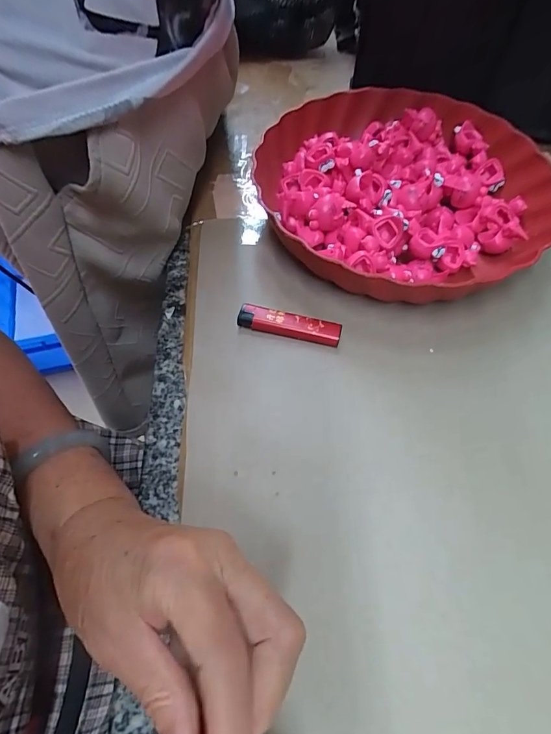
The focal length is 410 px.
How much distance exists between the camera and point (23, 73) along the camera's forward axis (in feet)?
0.70

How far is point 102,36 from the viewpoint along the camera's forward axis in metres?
0.23

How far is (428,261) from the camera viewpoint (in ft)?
1.08

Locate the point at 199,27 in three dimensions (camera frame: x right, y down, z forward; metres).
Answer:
(-0.050, -0.223, 0.288)

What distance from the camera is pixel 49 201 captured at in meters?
0.26

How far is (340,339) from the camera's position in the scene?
30.2 centimetres

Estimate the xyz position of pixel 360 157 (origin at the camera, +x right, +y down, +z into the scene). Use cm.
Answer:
(7.3, -17.8, 36.3)

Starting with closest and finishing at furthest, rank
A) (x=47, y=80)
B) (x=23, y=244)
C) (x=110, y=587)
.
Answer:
(x=110, y=587) < (x=47, y=80) < (x=23, y=244)

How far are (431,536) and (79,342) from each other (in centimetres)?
36.7

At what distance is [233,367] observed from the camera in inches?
12.04

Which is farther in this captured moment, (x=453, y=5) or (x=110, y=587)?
(x=453, y=5)

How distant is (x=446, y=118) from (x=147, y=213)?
12.51 inches

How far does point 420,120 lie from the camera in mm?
405

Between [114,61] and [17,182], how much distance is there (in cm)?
8.6

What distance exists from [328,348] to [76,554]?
0.20 m

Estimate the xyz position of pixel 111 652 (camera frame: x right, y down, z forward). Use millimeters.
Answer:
(-65, 113, 158)

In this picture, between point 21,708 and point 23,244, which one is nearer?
point 21,708

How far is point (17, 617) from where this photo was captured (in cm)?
18.6

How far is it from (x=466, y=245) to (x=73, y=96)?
29.4cm

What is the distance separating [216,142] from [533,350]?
0.36 m

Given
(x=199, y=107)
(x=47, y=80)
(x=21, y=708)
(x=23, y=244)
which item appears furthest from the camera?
(x=199, y=107)

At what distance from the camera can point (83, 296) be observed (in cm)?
32.8
